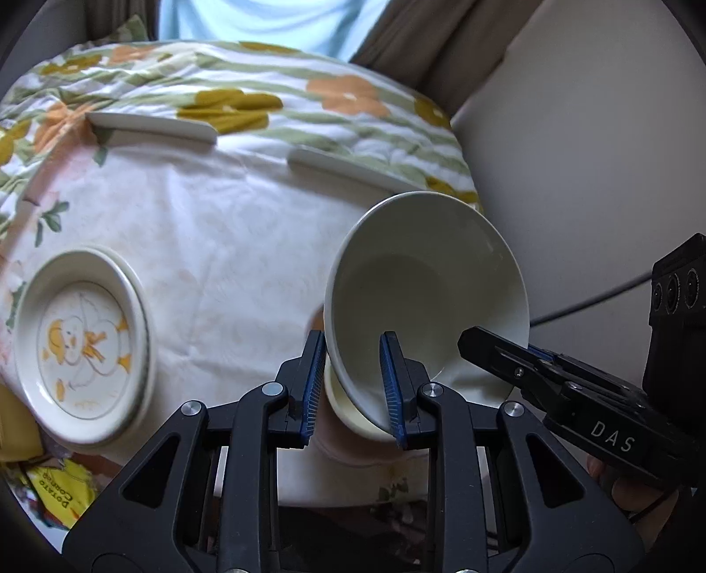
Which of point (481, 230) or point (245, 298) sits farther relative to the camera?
point (245, 298)

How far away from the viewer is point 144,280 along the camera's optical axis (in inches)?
8.39

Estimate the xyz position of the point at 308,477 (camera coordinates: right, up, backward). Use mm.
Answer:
(-41, -192, -197)

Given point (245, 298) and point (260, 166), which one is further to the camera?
point (260, 166)

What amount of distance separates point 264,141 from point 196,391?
1.884ft

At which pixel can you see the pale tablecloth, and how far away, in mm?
[221, 247], 261 mm

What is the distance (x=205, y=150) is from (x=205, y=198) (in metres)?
0.08

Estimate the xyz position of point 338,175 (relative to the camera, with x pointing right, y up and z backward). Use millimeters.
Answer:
(-20, 135, -363)

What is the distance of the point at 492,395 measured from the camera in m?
0.13

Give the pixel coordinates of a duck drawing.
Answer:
[84,344]

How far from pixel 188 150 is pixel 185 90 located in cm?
57.5

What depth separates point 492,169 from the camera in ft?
3.09

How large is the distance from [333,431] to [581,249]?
73.9 cm

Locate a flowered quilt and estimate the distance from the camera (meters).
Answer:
[265, 92], 0.676 meters

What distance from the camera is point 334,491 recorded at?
19.8cm

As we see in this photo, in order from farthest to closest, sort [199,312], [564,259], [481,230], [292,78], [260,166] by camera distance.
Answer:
[292,78] → [564,259] → [260,166] → [199,312] → [481,230]

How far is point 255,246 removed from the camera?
0.905 feet

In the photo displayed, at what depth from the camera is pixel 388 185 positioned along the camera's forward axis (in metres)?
0.38

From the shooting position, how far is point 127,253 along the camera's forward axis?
0.706 feet

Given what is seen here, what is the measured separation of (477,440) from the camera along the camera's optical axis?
0.06 m
